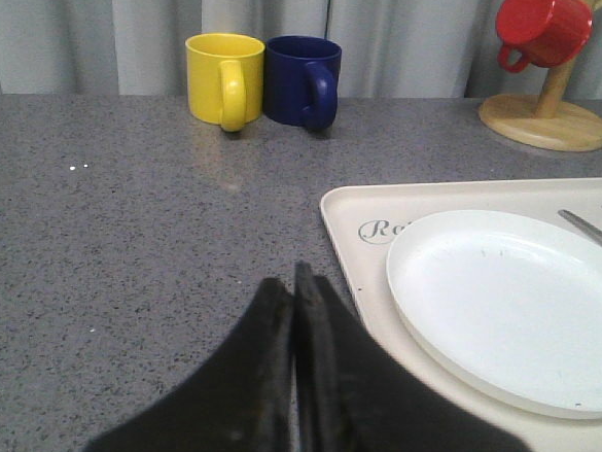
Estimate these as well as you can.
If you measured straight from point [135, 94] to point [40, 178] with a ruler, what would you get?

21.2 cm

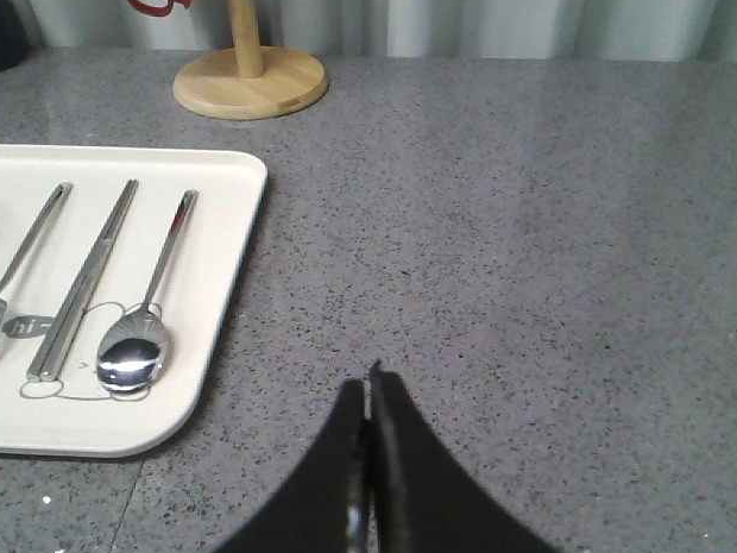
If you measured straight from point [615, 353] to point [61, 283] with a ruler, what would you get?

33.4 cm

